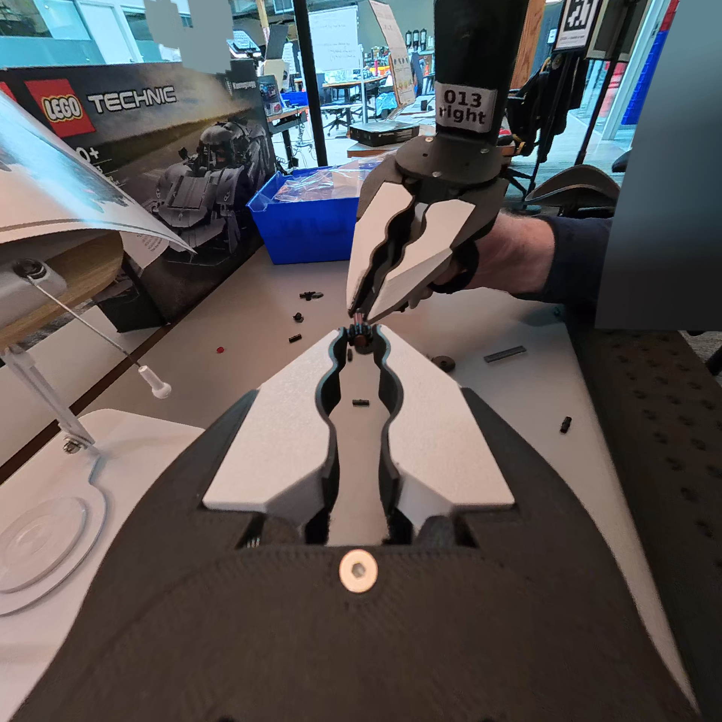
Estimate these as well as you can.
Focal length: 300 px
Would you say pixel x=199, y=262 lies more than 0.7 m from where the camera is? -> Nope.
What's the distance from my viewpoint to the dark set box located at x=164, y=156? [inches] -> The camera is 15.0 in from the dark set box located at x=164, y=156.
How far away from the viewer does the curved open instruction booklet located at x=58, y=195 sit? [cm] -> Estimated at 17.2 cm.
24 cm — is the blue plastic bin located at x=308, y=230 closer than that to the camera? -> Nope.
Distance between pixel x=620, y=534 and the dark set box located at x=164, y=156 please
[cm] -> Around 59.0 cm, point to point.
